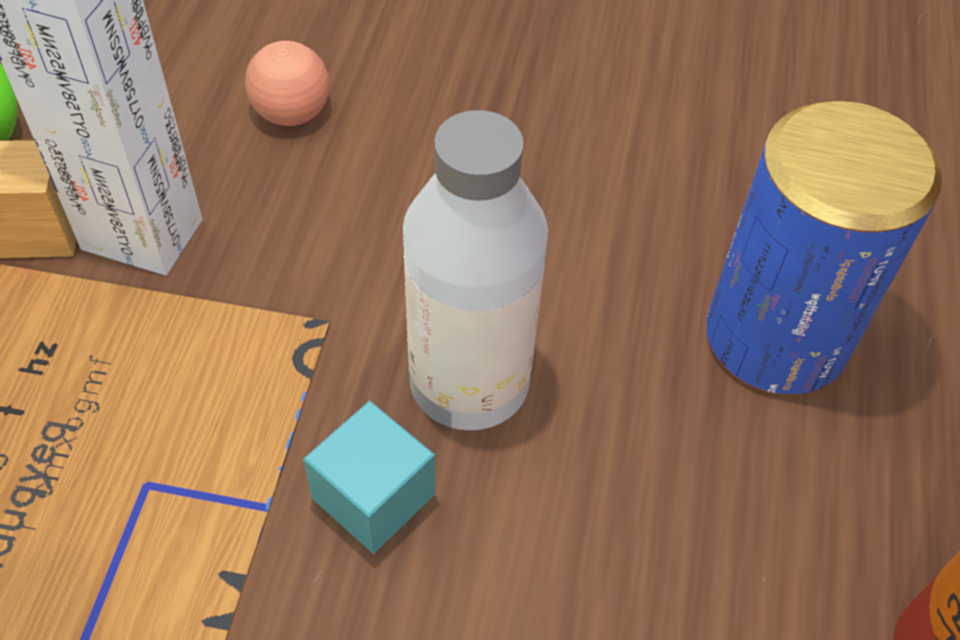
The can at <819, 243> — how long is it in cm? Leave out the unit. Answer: 13.1
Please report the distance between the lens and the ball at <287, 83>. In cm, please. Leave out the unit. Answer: 54.9
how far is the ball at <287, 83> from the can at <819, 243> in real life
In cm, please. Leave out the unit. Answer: 27.7
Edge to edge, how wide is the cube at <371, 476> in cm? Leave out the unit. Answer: 4.8
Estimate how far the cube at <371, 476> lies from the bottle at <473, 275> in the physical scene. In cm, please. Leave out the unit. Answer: 9.2
